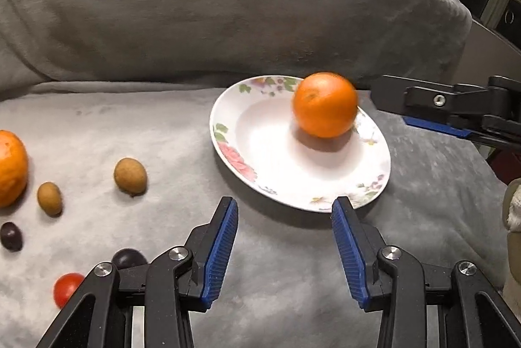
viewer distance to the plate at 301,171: 24.2 cm
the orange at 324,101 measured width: 6.1 cm
